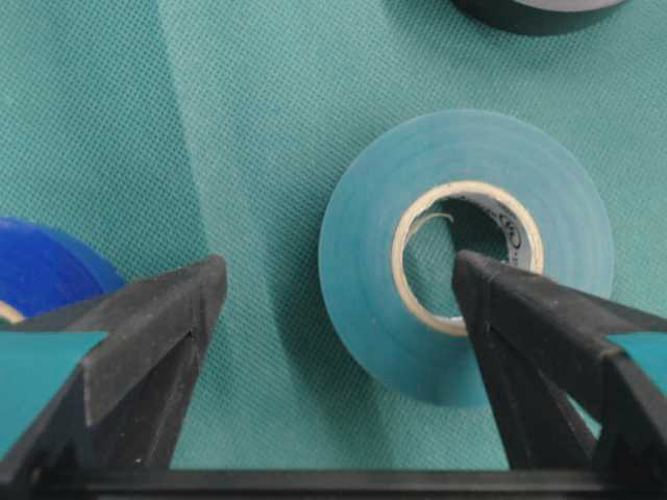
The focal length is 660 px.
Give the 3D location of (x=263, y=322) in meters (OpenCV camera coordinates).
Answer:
(-0.016, 0.021, 0.178)

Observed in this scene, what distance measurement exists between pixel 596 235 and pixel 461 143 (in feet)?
0.133

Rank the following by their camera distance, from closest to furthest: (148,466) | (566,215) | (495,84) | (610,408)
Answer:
(610,408)
(148,466)
(566,215)
(495,84)

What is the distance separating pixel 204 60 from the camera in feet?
0.593

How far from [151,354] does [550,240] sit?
0.100m

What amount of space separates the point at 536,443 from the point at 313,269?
7.6cm

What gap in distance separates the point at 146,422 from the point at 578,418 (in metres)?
0.084

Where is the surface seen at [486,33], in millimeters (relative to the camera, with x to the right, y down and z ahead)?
(46, -60, 186)

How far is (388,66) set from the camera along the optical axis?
0.602 ft

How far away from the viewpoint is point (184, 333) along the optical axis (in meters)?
0.139

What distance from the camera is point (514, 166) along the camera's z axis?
6.48 inches

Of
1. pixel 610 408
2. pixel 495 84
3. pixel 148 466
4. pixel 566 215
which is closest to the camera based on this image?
pixel 610 408

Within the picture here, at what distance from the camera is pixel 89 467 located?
0.098 meters

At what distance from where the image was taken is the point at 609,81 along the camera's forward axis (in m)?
0.187

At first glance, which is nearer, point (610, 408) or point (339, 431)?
point (610, 408)

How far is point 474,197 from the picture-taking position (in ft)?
0.555

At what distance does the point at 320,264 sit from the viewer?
0.162 metres

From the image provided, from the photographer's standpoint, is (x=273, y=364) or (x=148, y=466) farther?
(x=273, y=364)

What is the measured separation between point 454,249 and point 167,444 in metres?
0.092

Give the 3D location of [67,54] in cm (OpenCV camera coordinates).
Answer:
(-6.9, -5.2, 17.9)

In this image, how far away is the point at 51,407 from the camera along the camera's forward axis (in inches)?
3.51

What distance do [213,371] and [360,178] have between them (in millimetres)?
64
